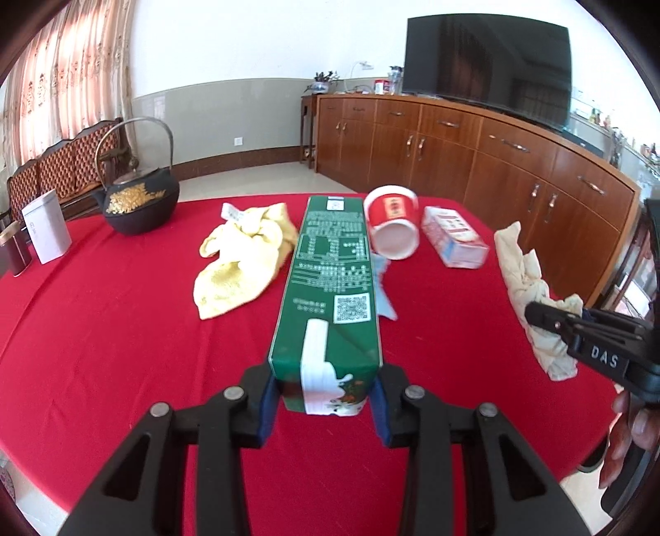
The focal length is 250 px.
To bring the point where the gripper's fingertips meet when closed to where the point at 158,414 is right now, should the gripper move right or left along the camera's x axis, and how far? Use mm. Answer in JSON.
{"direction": "left", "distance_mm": 51}

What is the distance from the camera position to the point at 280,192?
70.96 inches

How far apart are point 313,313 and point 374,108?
1.698 meters

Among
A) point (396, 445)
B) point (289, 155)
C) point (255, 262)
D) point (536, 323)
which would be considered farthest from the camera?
point (289, 155)

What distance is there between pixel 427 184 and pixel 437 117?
15.14 inches

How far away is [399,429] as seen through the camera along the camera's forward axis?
0.062 metres

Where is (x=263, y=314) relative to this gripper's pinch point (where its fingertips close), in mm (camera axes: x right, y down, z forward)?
(-52, -5, 85)

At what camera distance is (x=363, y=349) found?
83 millimetres

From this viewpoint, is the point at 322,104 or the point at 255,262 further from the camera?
the point at 322,104

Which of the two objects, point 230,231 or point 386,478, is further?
point 230,231

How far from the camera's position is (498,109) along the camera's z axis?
0.862 m

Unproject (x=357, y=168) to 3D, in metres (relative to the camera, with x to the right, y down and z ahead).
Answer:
(0.249, -0.819, 1.702)

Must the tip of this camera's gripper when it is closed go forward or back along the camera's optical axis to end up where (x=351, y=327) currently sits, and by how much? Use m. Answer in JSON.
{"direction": "back", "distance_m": 0.040}

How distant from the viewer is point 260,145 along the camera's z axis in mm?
2287

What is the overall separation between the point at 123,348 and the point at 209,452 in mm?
196

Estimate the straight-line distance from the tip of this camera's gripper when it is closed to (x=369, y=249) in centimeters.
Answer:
5.6

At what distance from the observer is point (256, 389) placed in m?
0.078

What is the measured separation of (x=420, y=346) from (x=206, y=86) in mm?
2627

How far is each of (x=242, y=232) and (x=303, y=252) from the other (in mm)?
164

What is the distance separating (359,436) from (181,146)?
2628 millimetres

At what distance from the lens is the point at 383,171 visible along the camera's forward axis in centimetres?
147.8

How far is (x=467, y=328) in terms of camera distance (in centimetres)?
20.5

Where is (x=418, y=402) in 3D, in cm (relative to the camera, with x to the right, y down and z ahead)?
(3.0, 3.8, 6.8)

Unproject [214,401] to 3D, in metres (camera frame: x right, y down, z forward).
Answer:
(-0.034, 0.038, 0.068)

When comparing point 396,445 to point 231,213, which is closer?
point 396,445

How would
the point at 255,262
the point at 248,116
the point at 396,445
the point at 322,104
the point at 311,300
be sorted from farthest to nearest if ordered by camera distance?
the point at 248,116, the point at 322,104, the point at 255,262, the point at 311,300, the point at 396,445

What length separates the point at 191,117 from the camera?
1.759m
